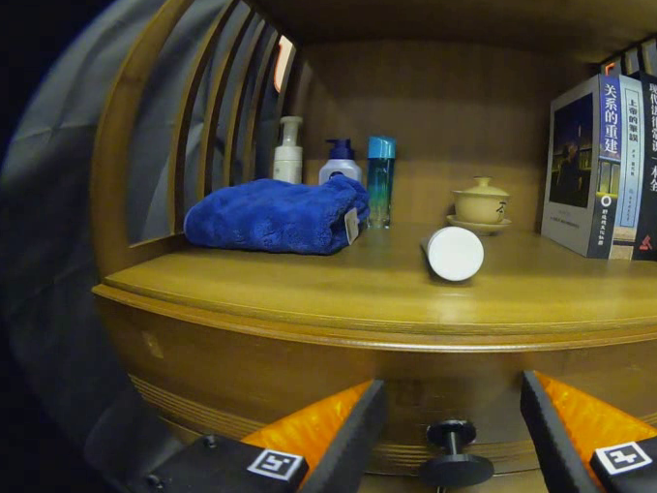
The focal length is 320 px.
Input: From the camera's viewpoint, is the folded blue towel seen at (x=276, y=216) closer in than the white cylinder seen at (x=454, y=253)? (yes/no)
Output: no
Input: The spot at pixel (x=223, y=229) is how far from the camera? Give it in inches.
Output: 12.7 inches
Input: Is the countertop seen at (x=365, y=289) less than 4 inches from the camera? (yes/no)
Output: no
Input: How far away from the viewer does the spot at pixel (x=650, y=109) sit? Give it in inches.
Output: 7.5 inches
